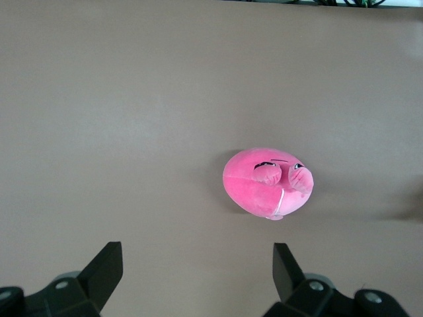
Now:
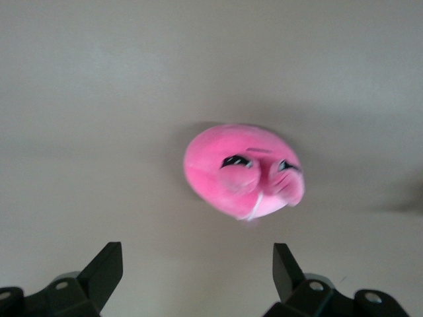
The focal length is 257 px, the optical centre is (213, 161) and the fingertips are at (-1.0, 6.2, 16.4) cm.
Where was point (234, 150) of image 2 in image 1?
[262, 160]
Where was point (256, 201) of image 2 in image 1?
[280, 196]
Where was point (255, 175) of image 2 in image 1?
[279, 170]
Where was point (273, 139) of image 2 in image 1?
[289, 154]
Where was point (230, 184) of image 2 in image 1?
[262, 177]
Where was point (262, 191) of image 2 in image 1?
[283, 189]
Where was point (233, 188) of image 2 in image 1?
[265, 180]
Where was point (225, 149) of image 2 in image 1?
[255, 160]
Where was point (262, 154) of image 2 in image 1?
[282, 162]
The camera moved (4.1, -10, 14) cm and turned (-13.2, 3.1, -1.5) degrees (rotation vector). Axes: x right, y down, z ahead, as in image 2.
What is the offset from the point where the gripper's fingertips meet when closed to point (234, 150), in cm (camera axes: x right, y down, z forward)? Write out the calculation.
Match in image 1: (262, 160)
Lens distortion: small
Without the rotation = (262, 160) rotated by (13.2, -3.1, 1.5) degrees = (250, 101)
Disparity in y = 101 - 150 = -49 px
Pixels from centre = 101 - 161 = -60 px
Depth = (focal length · move down - pixels from centre · move ahead) / disparity = (257 · (-10) - (-60) · 14) / (-49) = (-2570 - (-840)) / (-49) = -1730 / (-49) = 35.3 cm
Right of the camera = (x - centre x) · depth / focal length = (234 - 213) · 35.3 / 257 = 2.9 cm
Down from the camera = (y - centre y) · depth / focal length = (150 - 161) · 35.3 / 257 = -1.5 cm
Offset = (right, down, depth) - fingertips = (2.9, -1.5, 35.3) - (-1.0, 6.2, 16.4) = (3.9, -7.7, 18.9) cm
Between the fingers? no
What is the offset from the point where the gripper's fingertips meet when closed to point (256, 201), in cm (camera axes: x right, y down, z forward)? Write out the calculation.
Match in image 1: (280, 196)
Lens distortion: small
Without the rotation = (280, 196) rotated by (13.2, -3.1, 1.5) degrees = (265, 138)
Disparity in y = 138 - 201 = -63 px
Pixels from centre = 138 - 161 = -23 px
Depth = (focal length · move down - pixels from centre · move ahead) / disparity = (257 · (-10) - (-23) · 14) / (-63) = (-2570 - (-322)) / (-63) = -2248 / (-63) = 35.7 cm
Right of the camera = (x - centre x) · depth / focal length = (256 - 213) · 35.7 / 257 = 6.0 cm
Down from the camera = (y - centre y) · depth / focal length = (201 - 161) · 35.7 / 257 = 5.6 cm
Offset = (right, down, depth) - fingertips = (6.0, 5.6, 35.7) - (-1.0, 6.2, 16.4) = (7.0, -0.6, 19.3) cm
Between the fingers? no
